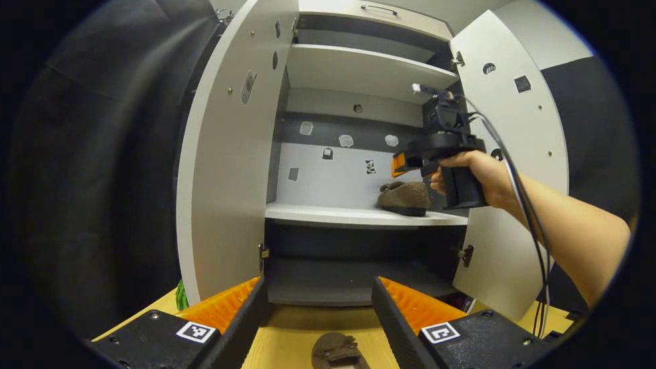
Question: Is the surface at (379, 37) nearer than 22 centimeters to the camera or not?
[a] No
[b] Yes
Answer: [a] No

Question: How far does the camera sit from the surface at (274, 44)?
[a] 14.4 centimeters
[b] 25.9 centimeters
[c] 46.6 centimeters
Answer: [b] 25.9 centimeters

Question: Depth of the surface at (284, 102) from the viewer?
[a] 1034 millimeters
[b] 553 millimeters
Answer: [b] 553 millimeters

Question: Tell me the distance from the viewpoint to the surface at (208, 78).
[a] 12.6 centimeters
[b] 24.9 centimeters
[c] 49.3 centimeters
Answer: [a] 12.6 centimeters

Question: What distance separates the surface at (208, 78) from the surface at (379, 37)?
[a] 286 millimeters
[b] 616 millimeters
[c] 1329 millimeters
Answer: [b] 616 millimeters

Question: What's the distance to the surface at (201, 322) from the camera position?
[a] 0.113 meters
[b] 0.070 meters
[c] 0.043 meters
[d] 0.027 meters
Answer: [b] 0.070 meters

